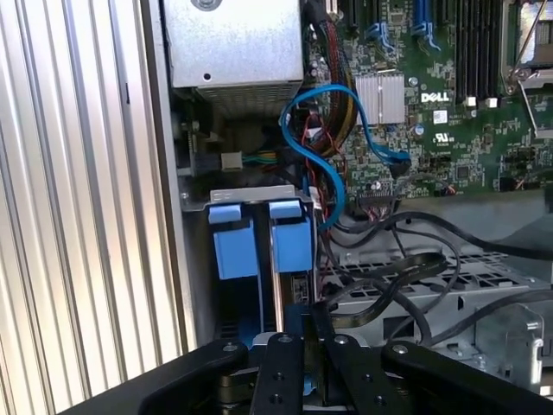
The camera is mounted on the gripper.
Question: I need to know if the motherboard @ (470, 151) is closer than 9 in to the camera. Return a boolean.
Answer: false

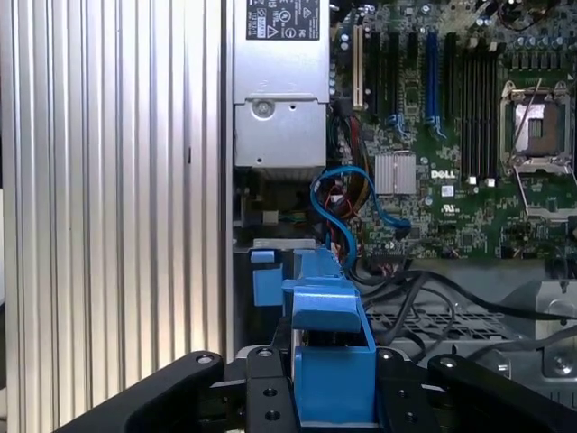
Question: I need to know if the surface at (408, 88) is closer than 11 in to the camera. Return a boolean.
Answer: false

